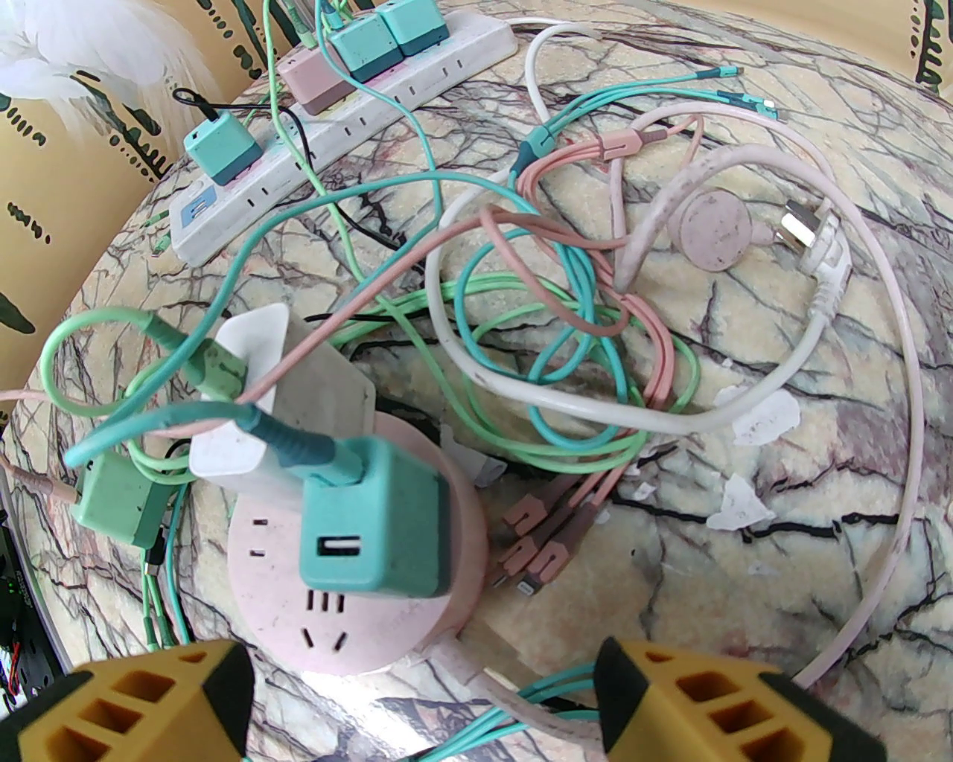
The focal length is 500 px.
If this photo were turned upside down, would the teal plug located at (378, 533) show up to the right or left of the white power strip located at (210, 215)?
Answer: Left
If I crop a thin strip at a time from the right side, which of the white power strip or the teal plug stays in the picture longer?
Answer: The white power strip
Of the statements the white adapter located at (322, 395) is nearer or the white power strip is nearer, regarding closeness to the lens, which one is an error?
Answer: The white power strip is nearer
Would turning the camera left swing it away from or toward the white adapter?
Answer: Toward
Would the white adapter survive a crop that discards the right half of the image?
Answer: Yes
